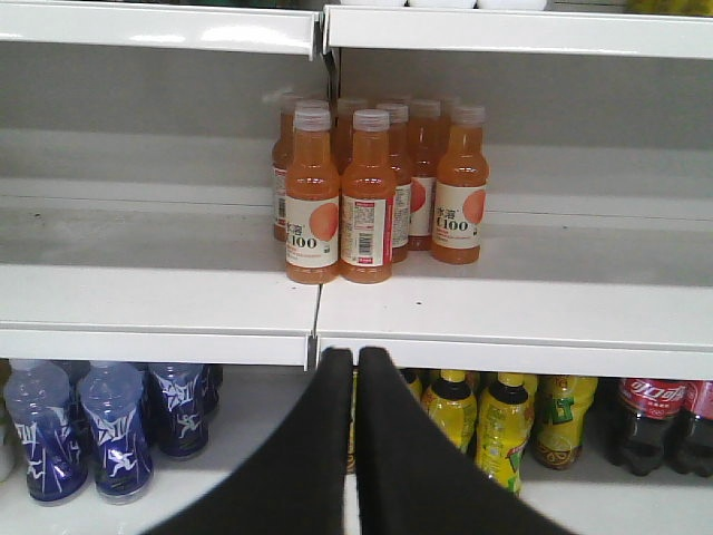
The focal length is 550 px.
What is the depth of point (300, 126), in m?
0.587
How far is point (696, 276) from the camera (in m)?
0.699
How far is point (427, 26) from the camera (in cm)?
42.4
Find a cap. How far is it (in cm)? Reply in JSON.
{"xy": [368, 119], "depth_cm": 59.1}
